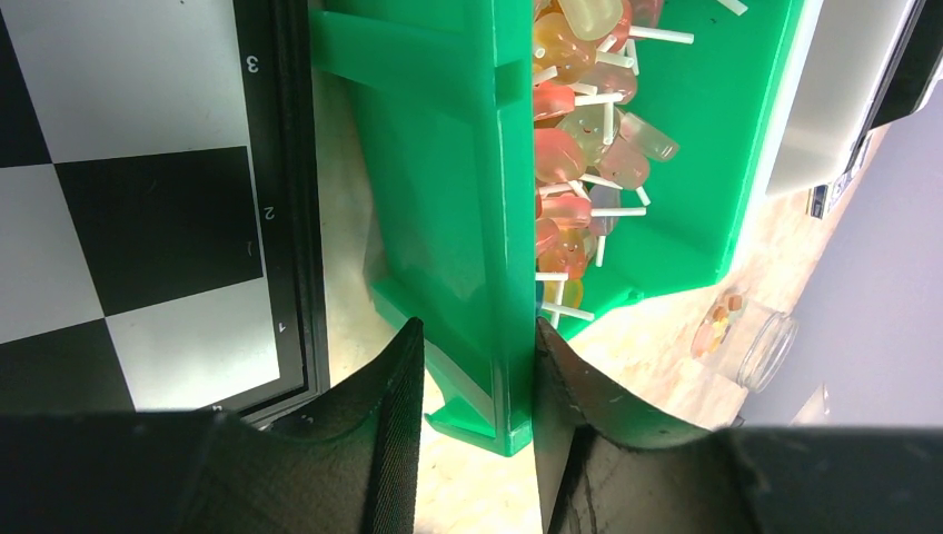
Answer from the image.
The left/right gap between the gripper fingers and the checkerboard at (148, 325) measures 3.1 inches left.
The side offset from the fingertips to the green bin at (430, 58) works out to 0.4 inches left.
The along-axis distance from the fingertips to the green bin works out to 0.2 inches.
